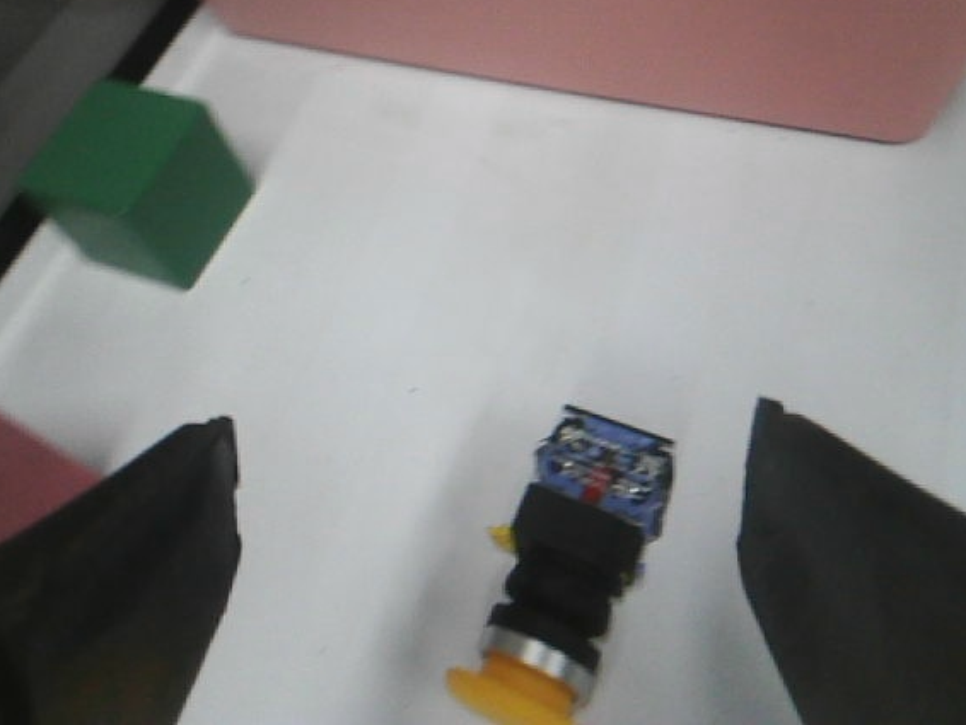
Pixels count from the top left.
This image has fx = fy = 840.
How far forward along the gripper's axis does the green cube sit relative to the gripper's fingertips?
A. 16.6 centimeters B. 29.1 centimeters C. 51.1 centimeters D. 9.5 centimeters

A. 16.6 centimeters

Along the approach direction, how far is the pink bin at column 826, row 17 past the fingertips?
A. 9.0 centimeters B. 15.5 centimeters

B. 15.5 centimeters

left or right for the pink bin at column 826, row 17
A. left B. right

B. right

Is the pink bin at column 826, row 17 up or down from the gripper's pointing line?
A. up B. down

A. up

